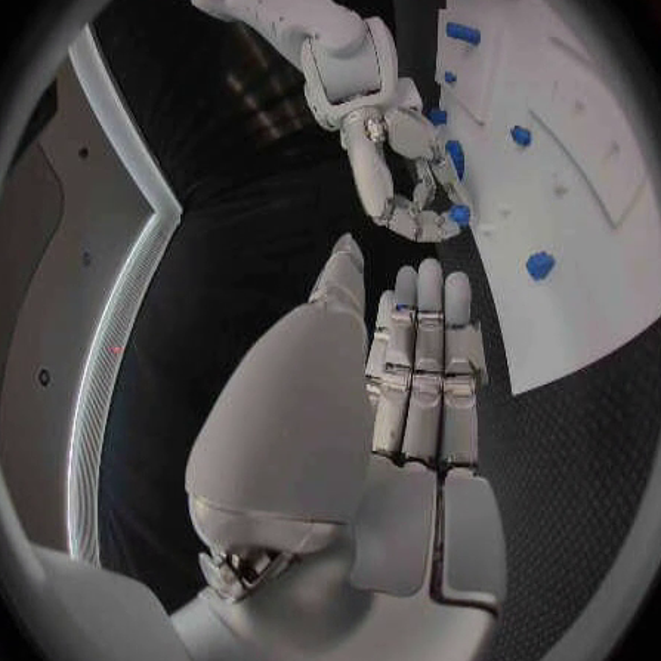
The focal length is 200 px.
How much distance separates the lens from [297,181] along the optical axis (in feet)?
3.954

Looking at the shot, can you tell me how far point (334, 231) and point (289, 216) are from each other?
30.7cm

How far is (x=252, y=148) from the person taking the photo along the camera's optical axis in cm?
117.8

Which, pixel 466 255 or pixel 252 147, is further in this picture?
pixel 252 147

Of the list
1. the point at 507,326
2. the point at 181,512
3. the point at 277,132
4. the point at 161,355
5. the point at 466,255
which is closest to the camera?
the point at 507,326

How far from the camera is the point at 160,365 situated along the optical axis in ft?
2.734

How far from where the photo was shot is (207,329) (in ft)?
2.835

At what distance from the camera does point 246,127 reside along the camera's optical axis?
1068 mm

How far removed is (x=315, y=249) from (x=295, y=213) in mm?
293

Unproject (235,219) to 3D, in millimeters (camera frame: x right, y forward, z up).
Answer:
(-621, 1170, 586)

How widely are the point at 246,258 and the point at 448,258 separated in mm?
958

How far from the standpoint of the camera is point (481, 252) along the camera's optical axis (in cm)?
22.8

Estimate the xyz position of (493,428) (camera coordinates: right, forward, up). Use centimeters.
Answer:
(22.9, 21.6, -10.9)

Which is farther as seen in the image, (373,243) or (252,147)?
(252,147)

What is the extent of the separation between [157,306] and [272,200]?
937mm

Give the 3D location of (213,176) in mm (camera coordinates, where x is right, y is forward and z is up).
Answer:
(-926, 1272, 983)

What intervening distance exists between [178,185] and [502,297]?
2061mm

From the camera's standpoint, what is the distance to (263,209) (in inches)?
45.24

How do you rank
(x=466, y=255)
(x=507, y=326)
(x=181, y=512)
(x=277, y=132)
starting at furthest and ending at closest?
(x=277, y=132)
(x=181, y=512)
(x=466, y=255)
(x=507, y=326)

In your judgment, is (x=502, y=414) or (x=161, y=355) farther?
(x=161, y=355)

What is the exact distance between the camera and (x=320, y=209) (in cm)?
104.4

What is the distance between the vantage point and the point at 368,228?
91.7 centimetres

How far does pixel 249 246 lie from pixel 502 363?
1.140 meters
